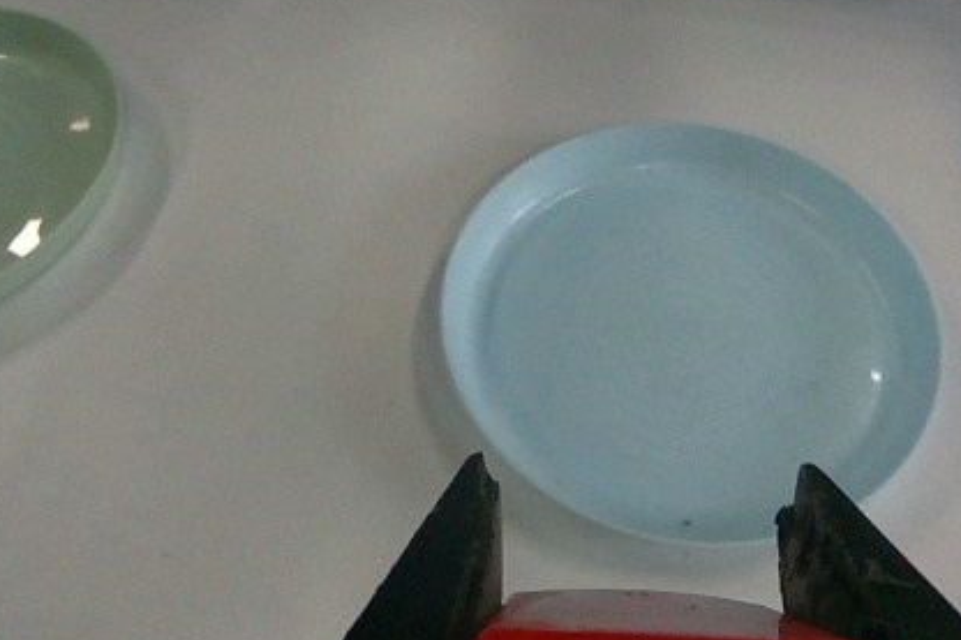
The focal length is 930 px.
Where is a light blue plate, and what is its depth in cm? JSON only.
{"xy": [684, 317], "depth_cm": 36.0}
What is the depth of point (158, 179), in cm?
39.5
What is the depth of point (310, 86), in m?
0.431
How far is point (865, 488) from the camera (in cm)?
30.7
